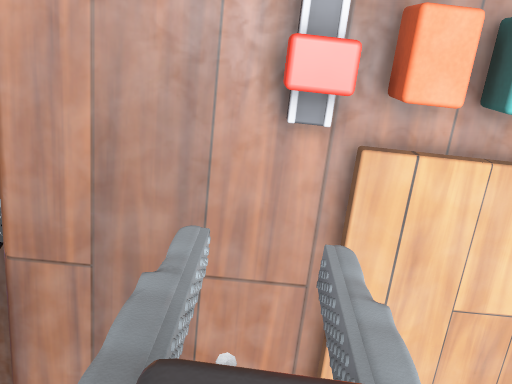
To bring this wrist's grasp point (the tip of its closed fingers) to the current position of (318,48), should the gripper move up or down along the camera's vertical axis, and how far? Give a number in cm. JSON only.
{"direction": "up", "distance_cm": 15.1}

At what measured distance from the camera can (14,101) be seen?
0.495 meters

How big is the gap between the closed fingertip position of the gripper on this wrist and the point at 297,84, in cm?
28.4

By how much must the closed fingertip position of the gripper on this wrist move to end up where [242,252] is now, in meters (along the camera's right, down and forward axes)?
(-0.019, 0.048, 0.384)

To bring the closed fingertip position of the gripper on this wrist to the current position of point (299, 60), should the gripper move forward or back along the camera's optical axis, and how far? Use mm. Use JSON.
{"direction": "forward", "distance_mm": 248}

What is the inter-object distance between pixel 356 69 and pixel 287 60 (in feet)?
0.206

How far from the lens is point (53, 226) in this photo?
540 millimetres

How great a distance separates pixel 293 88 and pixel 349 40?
6.4 cm

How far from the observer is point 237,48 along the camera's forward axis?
0.479 metres

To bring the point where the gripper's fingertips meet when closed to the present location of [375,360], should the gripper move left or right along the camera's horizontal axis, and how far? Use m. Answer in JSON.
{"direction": "right", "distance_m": 0.023}

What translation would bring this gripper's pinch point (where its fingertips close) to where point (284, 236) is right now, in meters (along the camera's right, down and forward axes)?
(0.030, 0.029, 0.377)

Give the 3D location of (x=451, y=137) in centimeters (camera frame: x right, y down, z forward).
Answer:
(21.4, -6.0, 50.8)

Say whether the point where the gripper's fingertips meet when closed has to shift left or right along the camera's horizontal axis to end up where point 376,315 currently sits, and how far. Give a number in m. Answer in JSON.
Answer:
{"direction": "right", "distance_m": 0.029}

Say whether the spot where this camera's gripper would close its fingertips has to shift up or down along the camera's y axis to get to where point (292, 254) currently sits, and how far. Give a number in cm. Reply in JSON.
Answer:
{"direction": "down", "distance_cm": 5.1}

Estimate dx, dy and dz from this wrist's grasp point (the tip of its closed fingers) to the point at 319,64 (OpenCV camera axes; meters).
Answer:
(0.054, -0.138, 0.249)

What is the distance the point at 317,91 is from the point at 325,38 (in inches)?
1.83

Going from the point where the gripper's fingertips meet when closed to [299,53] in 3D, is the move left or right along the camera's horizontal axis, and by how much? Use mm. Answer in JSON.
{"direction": "right", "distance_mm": 36}

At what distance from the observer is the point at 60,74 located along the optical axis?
1.597 feet

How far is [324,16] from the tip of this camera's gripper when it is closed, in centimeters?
34.3

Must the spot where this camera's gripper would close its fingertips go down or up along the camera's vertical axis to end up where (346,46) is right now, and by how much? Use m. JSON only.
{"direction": "up", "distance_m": 0.152}
